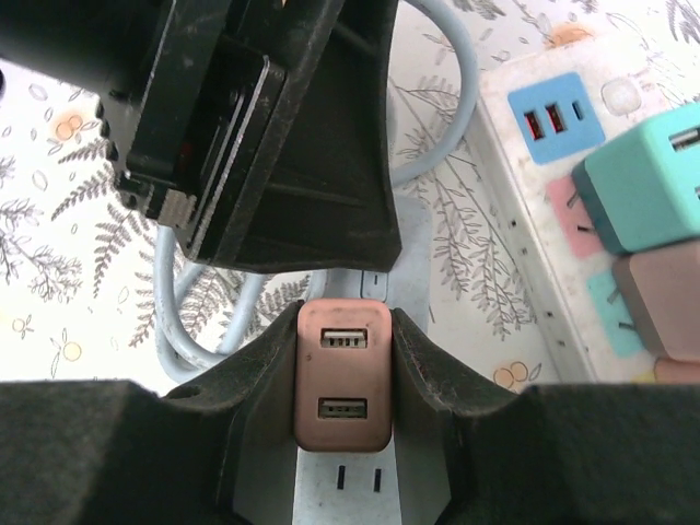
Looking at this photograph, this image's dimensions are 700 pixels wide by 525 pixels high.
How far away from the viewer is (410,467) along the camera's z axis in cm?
8.4

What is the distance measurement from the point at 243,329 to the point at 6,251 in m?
0.124

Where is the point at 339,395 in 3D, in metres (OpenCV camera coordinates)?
(-0.003, 0.035, 0.111)

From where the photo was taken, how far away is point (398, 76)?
21.5 cm

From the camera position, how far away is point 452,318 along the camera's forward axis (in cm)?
20.0

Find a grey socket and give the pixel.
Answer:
(359, 498)

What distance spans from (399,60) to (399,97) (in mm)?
20

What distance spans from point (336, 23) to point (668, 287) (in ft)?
0.484

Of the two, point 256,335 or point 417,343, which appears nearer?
point 417,343

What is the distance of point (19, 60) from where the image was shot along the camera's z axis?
0.093 m

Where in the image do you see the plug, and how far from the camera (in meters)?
(342, 377), 0.112 meters

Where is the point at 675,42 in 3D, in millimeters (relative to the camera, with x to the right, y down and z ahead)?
(167, -113, 221)

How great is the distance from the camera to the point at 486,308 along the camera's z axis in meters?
0.201

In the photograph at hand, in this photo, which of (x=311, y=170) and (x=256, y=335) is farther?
(x=256, y=335)

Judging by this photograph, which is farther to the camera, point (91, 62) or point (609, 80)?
point (609, 80)

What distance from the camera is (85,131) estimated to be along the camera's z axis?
208 mm

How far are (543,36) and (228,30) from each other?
0.188 metres

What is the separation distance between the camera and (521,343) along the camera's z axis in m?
0.199

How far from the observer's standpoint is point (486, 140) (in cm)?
19.0
